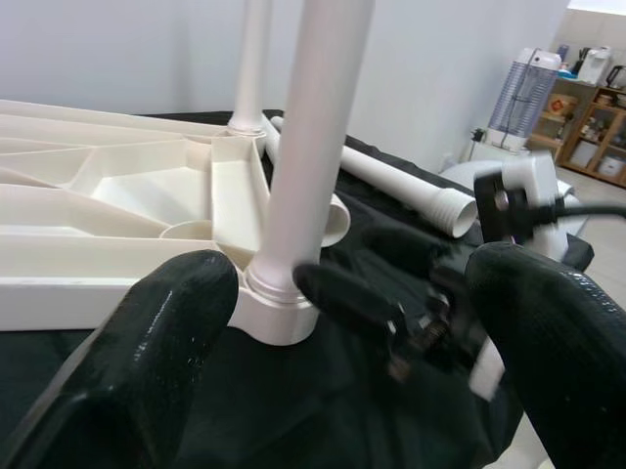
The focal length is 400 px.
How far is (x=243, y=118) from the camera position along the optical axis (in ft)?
1.356

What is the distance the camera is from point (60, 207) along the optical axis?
0.270m

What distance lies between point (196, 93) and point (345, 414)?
505 mm

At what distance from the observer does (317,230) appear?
21.2 cm

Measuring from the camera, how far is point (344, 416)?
211 mm

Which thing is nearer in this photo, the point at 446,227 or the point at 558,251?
the point at 558,251

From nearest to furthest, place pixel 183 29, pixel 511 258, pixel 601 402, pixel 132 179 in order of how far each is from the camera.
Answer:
pixel 601 402 → pixel 511 258 → pixel 132 179 → pixel 183 29

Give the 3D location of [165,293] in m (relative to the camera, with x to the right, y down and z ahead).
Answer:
(-0.027, 0.011, 0.071)

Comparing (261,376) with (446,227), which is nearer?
(261,376)

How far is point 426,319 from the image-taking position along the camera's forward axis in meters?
0.194

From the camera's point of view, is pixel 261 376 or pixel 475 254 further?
pixel 261 376

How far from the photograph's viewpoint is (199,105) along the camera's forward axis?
0.585m

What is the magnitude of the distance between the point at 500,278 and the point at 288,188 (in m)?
0.131

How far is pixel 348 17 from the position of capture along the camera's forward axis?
0.159 m

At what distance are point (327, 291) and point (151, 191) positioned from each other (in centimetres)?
22.9

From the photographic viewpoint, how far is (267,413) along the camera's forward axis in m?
0.203

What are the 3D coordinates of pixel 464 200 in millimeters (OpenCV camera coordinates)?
(151, -33, 410)

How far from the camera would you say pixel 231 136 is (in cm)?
40.9

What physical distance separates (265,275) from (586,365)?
0.173 metres

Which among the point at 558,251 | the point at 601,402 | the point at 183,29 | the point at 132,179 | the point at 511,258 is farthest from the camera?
the point at 183,29

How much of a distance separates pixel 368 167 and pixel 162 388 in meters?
0.431

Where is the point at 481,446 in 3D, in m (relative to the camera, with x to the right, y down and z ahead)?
(0.089, 0.116, 0.215)

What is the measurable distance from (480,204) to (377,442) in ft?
0.426
